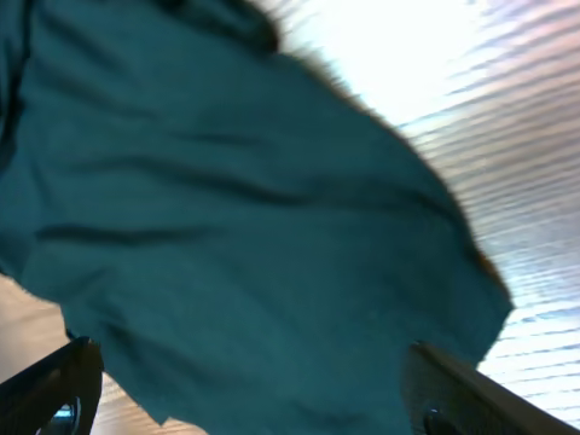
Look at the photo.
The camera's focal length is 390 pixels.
Q1. If you stretched a string from pixel (510,364) straight to pixel (387,164), how long would it be? I need it in inches.
A1. approx 6.1 inches

Q2. is pixel (510,364) nearer to camera compared to pixel (220,398)
(Y/N)
A2. Y.

Q3. Please compute the straight-line distance between pixel (175,277) and pixel (220,398). I need it in inches.
A3. ~4.8 inches

Q4. Along the viewing direction, how far away is pixel (175,277)? I need it in inches.
A4. About 12.7 inches.

Q5. Give the depth of pixel (170,247) relative to the camera. I need it in inches.
A5. The depth is 12.4 inches.

Q6. Guess how far pixel (387,164) is from the lens. I need it in inches.
A6. Estimated at 10.0 inches.

Q7. What's the range from the camera to pixel (477,92)? I need it in inches.
A7. Around 9.0 inches.

